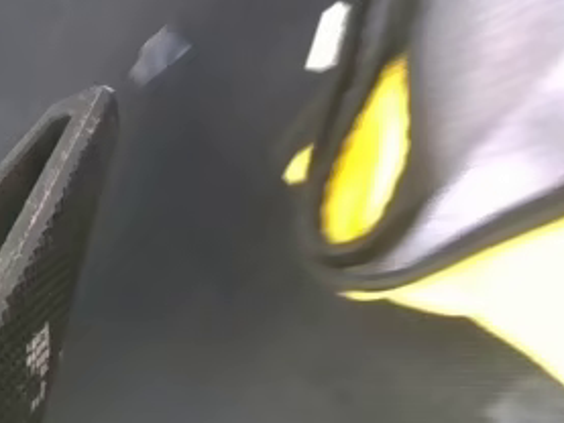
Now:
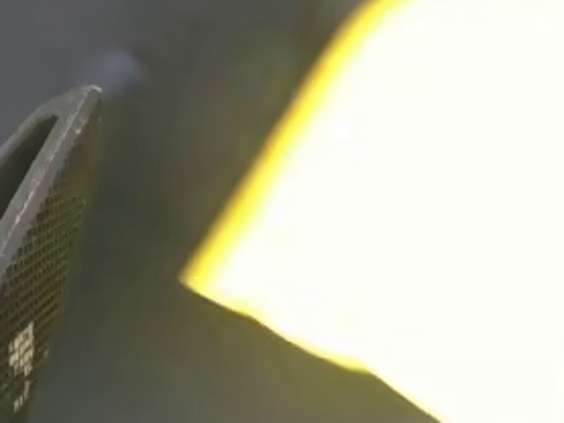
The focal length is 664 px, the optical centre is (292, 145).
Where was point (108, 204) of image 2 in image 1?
[168, 190]
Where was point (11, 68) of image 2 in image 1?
[50, 61]
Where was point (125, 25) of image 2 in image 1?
[164, 5]
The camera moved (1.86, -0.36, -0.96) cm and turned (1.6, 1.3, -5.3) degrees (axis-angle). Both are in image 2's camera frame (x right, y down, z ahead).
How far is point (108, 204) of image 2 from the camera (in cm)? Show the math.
Match in image 1: (168, 190)
Lens distortion: small
With the camera's turn undone = (168, 190) rotated by (-1.6, -1.3, 5.3) degrees = (148, 196)
Disparity in x = 148 - 108 = 40 px
Pixels from centre = 148 - 292 = -144 px
Depth = (focal length * move right - pixels from centre * move ahead) / disparity = (664 * 1.86 - (-144) * (-0.96)) / 40 = (1235.04 - 138.24) / 40 = 1096.8 / 40 = 27.4 cm
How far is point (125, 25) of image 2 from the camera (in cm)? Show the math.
Match in image 1: (164, 5)
Lens distortion: small
With the camera's turn undone = (164, 5) rotated by (-1.6, -1.3, 5.3) degrees = (162, 12)
Disparity in x = 162 - 125 = 37 px
Pixels from centre = 162 - 292 = -130 px
Depth = (focal length * move right - pixels from centre * move ahead) / disparity = (664 * 1.86 - (-130) * (-0.96)) / 37 = (1235.04 - 124.8) / 37 = 1110.24 / 37 = 30.0 cm
